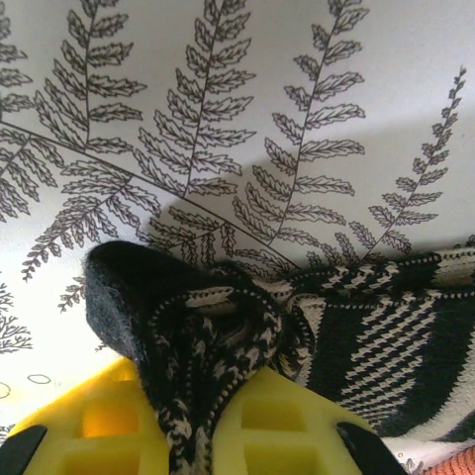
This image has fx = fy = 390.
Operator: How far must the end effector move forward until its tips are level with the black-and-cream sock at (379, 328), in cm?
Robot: 1.0 centimetres
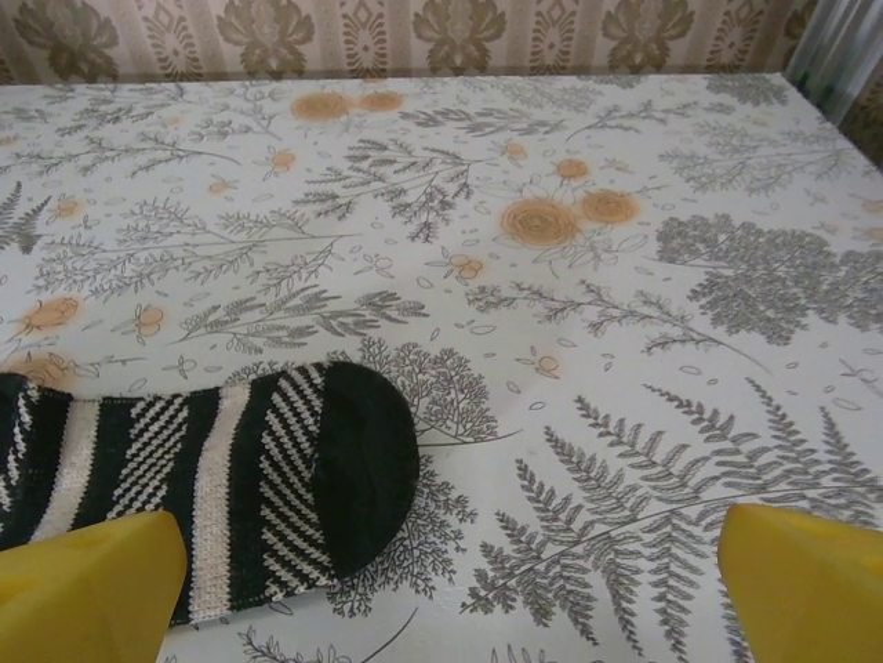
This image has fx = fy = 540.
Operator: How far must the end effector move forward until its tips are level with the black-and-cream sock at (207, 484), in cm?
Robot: 6.6 centimetres
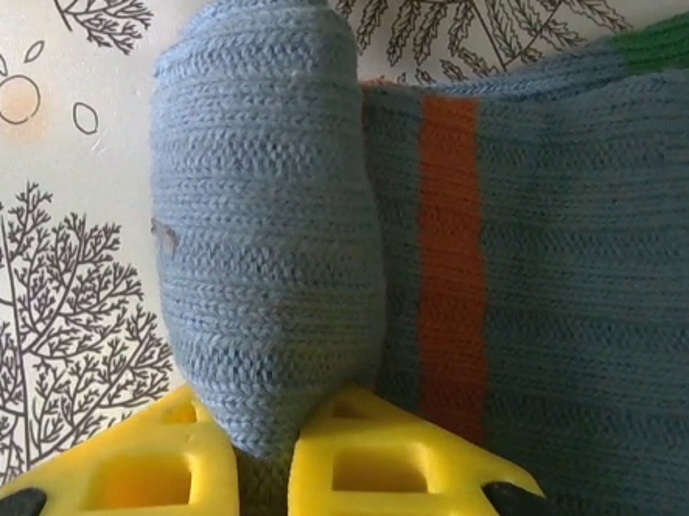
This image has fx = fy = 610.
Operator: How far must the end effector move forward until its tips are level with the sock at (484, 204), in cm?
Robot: 1.6 centimetres
